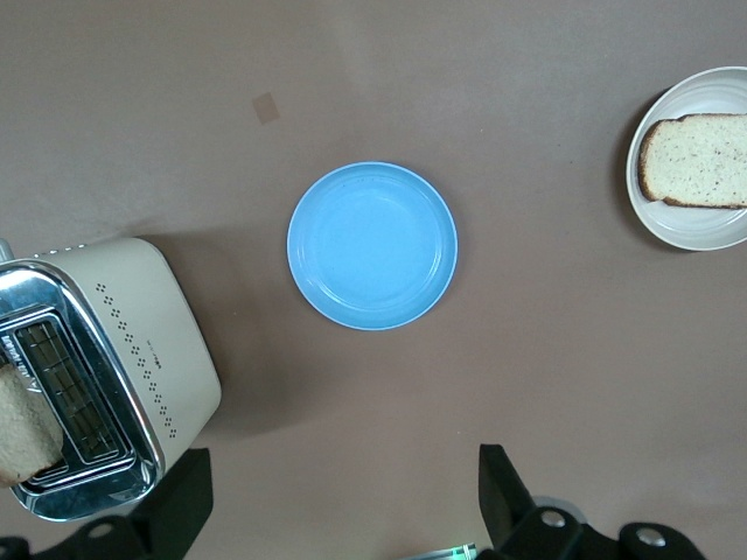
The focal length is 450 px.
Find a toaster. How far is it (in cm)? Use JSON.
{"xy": [99, 333], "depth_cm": 39.3}
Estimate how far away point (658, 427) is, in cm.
60.2
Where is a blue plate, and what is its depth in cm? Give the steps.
Location: (371, 232)
Edge pixels: (287, 246), (456, 246)
Apparent span = 456 - 287 = 169 px
Real span ~ 19.9 cm
Depth = focal length * real span / apparent span = 450 * 19.9 / 169 = 53.0 cm
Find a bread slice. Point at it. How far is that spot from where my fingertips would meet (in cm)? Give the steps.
Where the fingertips would meet: pixel (348, 455), depth ~ 16.4 cm
Bread slice: pixel (693, 154), depth ~ 50.6 cm
Forward = object depth - fingertip depth = 50.6 - 16.4 = 34.2 cm
Right of the fingertips ~ 36.8 cm
Down from the fingertips ~ -21.0 cm
Distance = sqrt(forward**2 + right**2 + down**2) = sqrt(34.2**2 + 36.8**2 + (-21.0)**2) = 54.5 cm
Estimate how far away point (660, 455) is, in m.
0.611
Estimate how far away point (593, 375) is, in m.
0.586
